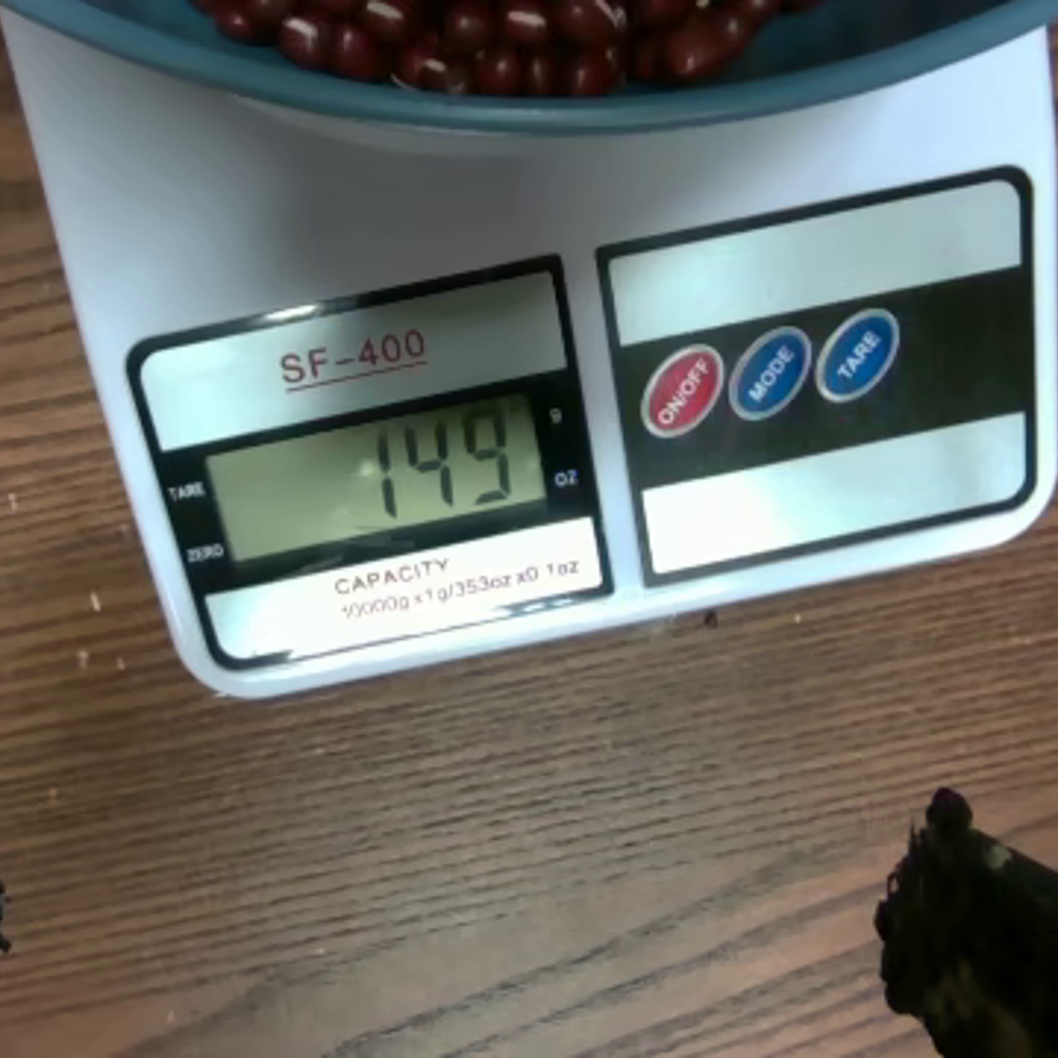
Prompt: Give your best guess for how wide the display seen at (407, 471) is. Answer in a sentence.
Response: The real width of the display seen at (407, 471) is roughly 1.8 cm.

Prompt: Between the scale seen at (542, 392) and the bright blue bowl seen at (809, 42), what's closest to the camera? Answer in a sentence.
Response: Comparing the scale seen at (542, 392) and the bright blue bowl seen at (809, 42), the smaller distance from the camera belongs to the bright blue bowl.

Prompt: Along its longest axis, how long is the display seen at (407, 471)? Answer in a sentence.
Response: Measured end to end, the display seen at (407, 471) is approximately 5.1 cm.

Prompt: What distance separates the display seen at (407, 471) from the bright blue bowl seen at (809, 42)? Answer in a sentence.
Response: The direct distance between the display seen at (407, 471) and the bright blue bowl seen at (809, 42) works out to 8.2 cm.

